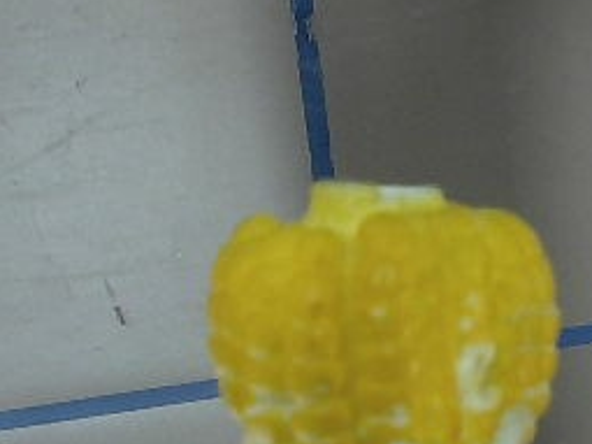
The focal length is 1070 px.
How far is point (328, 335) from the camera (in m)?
0.141
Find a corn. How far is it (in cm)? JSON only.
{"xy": [388, 326], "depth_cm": 13.8}
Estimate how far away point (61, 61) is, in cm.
46.6
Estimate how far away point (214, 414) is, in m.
0.516
